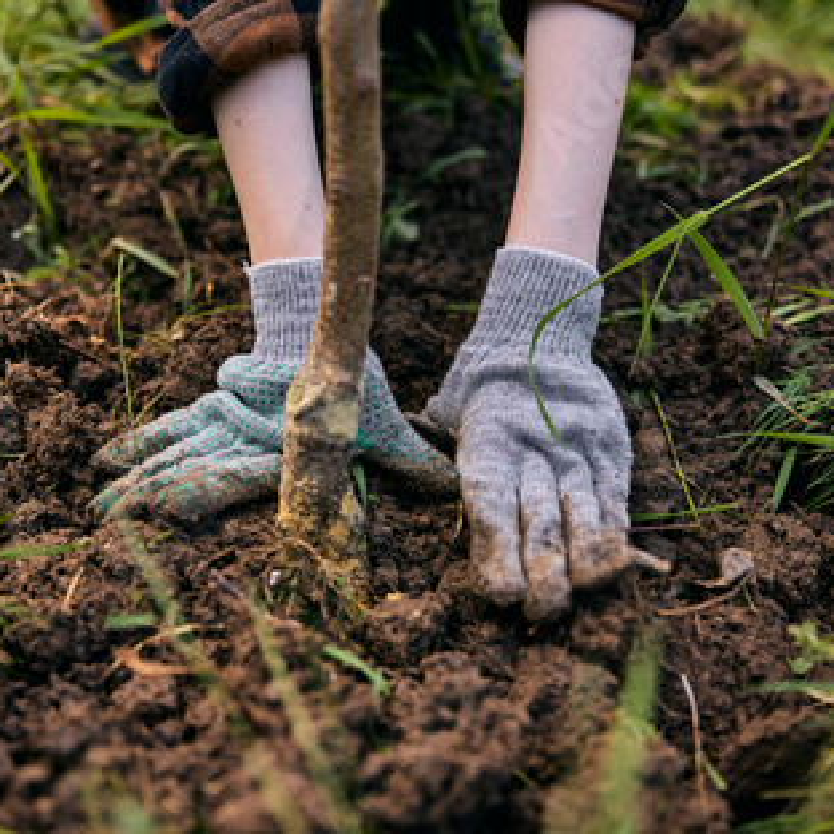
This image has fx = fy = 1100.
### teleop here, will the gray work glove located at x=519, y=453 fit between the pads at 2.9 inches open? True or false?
False

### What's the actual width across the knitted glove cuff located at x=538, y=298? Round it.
The real width of the knitted glove cuff located at x=538, y=298 is roughly 3 inches.

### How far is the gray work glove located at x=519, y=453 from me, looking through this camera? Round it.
From the lens, the gray work glove located at x=519, y=453 is about 24 inches away.

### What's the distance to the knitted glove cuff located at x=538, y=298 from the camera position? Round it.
The camera is separated from the knitted glove cuff located at x=538, y=298 by 25 inches.

